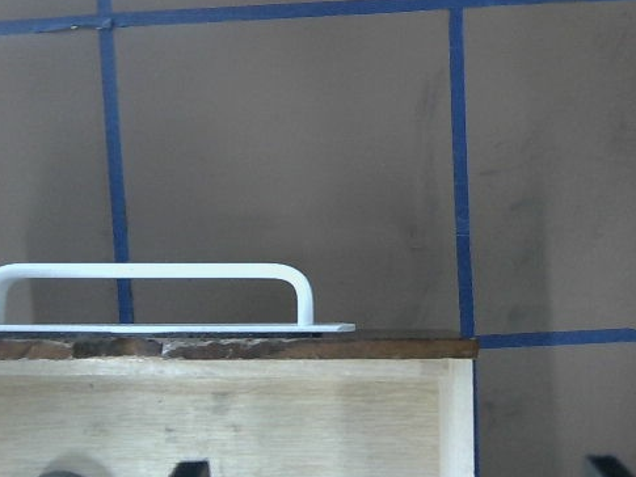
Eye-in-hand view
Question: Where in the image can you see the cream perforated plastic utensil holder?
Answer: I don't see the cream perforated plastic utensil holder anywhere in the frame.

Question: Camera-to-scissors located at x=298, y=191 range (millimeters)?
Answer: I don't see the scissors anywhere in the frame.

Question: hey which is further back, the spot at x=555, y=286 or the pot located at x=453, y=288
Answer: I can't spot any pot.

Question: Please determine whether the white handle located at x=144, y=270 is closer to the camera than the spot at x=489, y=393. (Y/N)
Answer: Y

